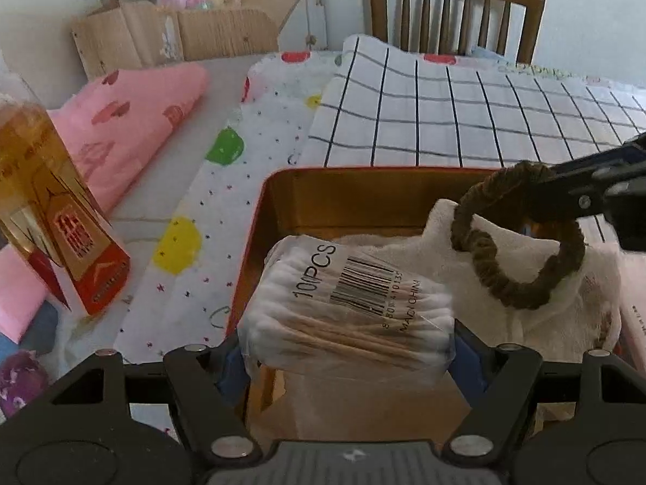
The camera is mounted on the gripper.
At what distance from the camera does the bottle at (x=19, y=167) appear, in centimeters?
Around 16.4 cm.
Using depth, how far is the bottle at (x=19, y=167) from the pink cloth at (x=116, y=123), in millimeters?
That's roughly 251 mm.
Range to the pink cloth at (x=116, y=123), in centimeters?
Estimated at 38.6 cm.
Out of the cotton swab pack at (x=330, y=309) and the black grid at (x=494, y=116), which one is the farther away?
It would be the black grid.
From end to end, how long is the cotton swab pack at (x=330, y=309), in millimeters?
It comes to about 70 mm.
